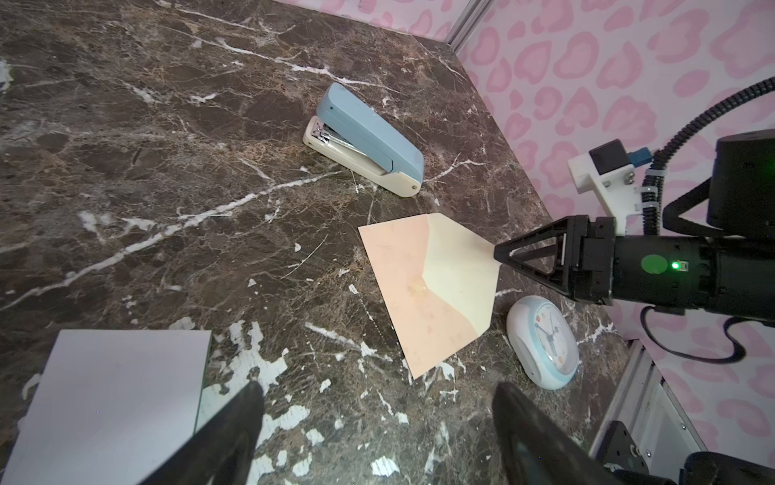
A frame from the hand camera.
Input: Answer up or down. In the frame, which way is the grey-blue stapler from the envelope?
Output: up
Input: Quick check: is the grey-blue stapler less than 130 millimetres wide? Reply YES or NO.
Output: YES
